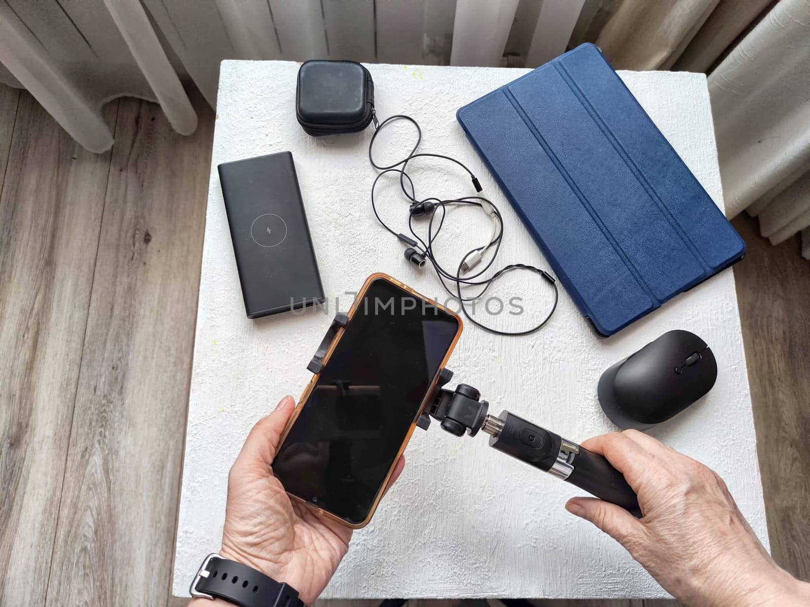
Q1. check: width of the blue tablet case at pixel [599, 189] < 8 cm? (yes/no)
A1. no

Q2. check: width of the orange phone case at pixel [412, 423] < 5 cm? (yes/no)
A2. no

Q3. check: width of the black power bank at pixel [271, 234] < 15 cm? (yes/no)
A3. yes

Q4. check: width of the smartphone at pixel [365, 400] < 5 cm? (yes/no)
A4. no

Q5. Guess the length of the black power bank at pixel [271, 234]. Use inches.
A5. My estimate is 5.1 in.

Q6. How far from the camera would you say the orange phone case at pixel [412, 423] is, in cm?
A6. The depth is 49.1 cm.

